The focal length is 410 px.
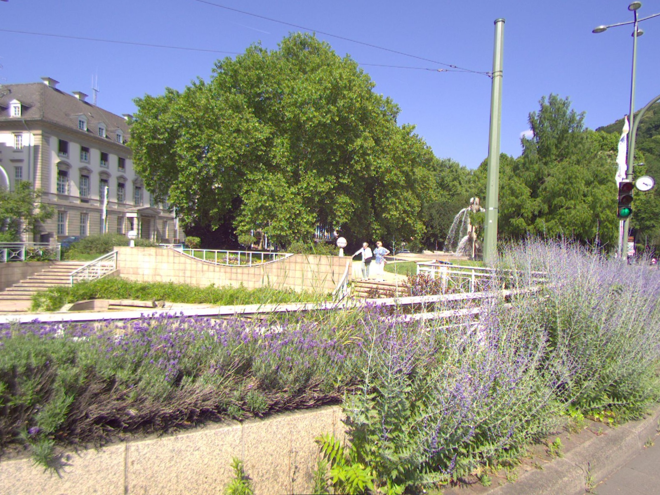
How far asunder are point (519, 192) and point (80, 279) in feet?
117

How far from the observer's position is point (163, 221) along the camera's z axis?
70.1m

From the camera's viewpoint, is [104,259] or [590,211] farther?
[590,211]

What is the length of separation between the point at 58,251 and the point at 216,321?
50.8 feet

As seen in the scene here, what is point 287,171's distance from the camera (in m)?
35.2

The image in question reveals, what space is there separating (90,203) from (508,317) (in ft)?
197

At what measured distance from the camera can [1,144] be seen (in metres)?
47.3

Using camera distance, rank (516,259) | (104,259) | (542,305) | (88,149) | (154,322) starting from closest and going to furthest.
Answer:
1. (542,305)
2. (516,259)
3. (154,322)
4. (104,259)
5. (88,149)

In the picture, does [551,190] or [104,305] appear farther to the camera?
[551,190]

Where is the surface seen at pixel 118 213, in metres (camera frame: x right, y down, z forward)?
(-30.68, -4.81, 58.92)

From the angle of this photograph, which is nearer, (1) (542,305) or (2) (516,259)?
(1) (542,305)

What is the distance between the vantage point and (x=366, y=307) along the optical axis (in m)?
7.18

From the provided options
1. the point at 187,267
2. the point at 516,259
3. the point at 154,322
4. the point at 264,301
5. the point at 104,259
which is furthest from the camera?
the point at 104,259

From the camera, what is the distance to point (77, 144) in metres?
51.6

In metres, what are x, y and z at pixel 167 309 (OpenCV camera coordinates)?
(-5.94, 2.18, 14.83)

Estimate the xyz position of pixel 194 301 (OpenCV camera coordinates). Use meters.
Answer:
(-5.67, 2.19, 17.04)

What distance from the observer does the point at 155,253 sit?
20193mm

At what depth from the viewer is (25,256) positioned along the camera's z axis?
19.6 meters

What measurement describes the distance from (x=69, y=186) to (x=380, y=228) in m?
39.3

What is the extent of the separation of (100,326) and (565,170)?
37296 millimetres

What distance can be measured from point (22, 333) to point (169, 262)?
22.7 feet

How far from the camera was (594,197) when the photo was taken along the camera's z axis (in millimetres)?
36236

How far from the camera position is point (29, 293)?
15.5 m
